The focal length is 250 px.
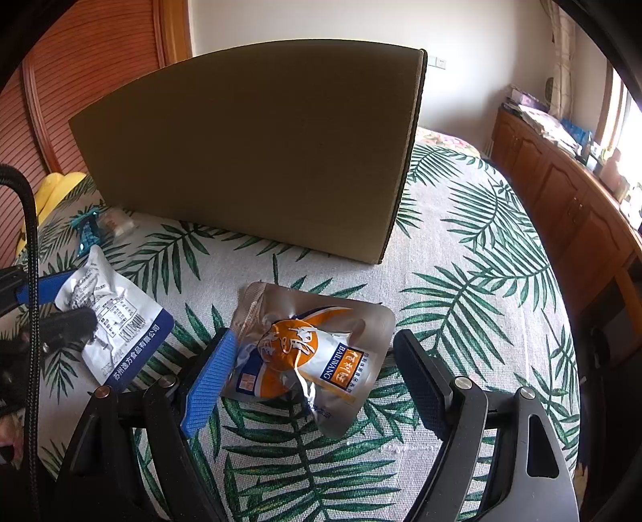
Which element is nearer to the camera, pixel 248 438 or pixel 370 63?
pixel 370 63

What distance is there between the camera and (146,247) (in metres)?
0.163

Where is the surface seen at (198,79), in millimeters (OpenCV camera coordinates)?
(-54, -87, 81)

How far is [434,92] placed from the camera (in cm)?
133.0

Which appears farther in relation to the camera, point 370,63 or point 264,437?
point 264,437

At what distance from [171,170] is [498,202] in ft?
0.969

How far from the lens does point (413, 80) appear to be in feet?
0.213

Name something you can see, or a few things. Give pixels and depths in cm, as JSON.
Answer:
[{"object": "leaf-print bench", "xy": [461, 313], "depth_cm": 12.6}, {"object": "orange pouch", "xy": [309, 349], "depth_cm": 9.7}, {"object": "cardboard box", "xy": [261, 149], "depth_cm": 10.8}]

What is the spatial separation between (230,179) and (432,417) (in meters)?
0.148

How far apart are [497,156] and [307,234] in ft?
6.488

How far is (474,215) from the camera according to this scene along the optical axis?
18.5 centimetres

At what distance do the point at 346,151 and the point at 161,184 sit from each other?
0.447 feet

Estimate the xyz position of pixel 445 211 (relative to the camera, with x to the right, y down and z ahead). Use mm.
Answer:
(111, -47, 187)

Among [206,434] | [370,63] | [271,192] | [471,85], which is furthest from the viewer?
[471,85]

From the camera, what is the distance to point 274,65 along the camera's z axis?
0.239ft

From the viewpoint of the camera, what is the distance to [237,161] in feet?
0.385

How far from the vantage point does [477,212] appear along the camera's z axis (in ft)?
0.619

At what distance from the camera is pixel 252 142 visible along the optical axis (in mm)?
106
